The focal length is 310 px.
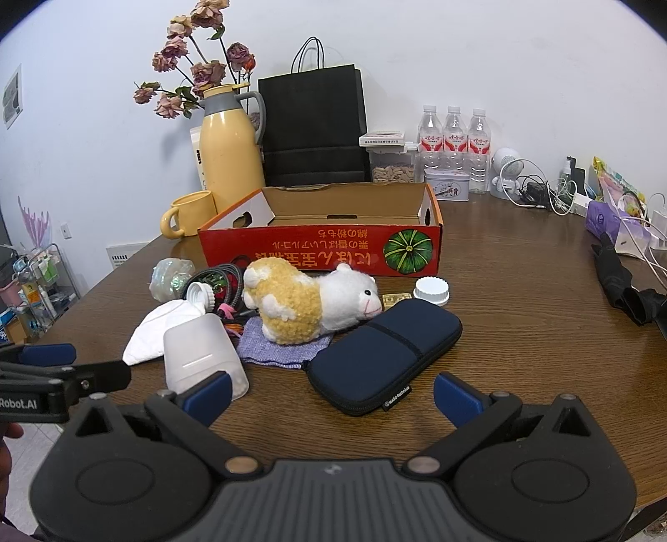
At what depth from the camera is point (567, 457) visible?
0.155ft

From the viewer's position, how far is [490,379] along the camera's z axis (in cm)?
23.6

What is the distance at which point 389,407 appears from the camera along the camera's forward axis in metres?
0.218

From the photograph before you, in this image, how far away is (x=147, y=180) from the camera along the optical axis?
3.094 ft

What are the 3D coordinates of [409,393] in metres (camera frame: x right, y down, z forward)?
(0.060, 0.074, 0.235)

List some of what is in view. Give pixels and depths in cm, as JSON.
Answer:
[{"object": "white cap", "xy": [431, 290], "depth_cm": 32.8}, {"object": "yellow-and-white plush sheep", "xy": [310, 302], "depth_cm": 26.6}, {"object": "navy zip case", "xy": [386, 355], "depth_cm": 23.6}, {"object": "purple cloth", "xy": [277, 350], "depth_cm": 28.1}, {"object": "black paper bag", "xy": [315, 125], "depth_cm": 65.3}, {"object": "red cardboard box", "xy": [321, 252], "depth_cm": 38.5}]

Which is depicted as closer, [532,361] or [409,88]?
[532,361]

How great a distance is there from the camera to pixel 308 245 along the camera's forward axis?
1.250 ft

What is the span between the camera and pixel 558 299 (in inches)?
12.39

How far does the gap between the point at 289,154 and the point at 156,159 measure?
57.1 centimetres

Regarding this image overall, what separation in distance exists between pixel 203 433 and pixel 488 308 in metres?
0.325

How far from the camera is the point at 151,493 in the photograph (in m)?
0.041

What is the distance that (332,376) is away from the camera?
0.227 meters

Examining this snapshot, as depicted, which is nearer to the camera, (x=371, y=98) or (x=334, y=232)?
(x=334, y=232)

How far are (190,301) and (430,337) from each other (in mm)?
268

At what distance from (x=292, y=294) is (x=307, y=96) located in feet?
1.950

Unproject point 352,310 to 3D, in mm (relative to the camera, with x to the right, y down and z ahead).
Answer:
(16, 9, 285)

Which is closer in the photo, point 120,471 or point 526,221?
point 120,471
